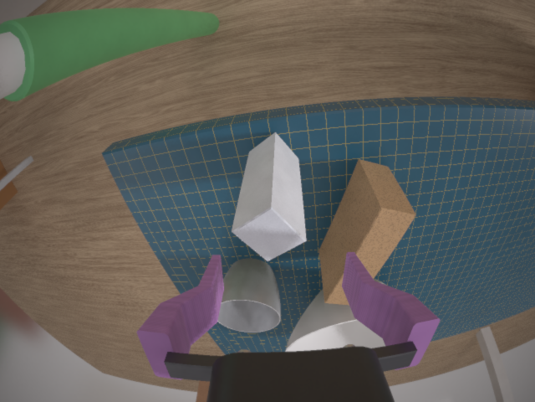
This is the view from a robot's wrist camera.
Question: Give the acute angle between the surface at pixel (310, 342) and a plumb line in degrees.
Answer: 28°.

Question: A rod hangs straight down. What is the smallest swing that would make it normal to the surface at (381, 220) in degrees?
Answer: 1°.

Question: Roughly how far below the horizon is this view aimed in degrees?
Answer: 53°.

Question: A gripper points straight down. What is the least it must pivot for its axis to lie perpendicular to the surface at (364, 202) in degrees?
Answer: 90°.

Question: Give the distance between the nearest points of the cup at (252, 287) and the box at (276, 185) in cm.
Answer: 10.8 centimeters.

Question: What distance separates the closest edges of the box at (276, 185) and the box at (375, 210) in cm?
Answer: 5.4 centimeters.

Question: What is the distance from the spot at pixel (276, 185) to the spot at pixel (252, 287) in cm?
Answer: 15.4 centimeters.

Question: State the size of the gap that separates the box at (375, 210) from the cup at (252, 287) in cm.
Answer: 5.4 centimeters.

